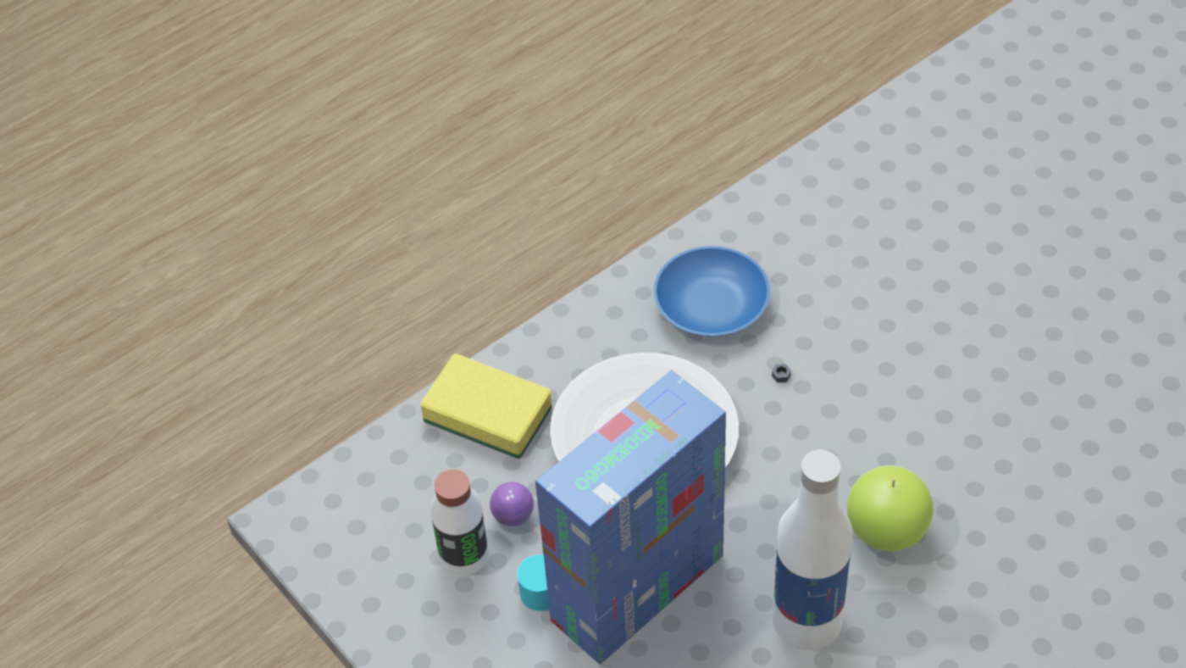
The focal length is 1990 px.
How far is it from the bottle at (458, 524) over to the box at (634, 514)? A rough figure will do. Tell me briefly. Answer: ~0.2m
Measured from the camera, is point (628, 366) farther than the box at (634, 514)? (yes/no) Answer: Yes
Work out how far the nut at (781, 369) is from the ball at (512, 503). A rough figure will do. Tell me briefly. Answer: Roughly 0.3m.
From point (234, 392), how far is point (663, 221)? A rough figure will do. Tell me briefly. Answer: About 0.7m.
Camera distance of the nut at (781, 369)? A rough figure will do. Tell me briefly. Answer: Approximately 1.9m.
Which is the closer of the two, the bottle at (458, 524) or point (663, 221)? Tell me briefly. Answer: It's the bottle at (458, 524).
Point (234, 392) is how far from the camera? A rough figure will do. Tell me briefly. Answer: It's roughly 2.8m from the lens.
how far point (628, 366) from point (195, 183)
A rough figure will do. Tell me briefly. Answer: Close to 1.4m.
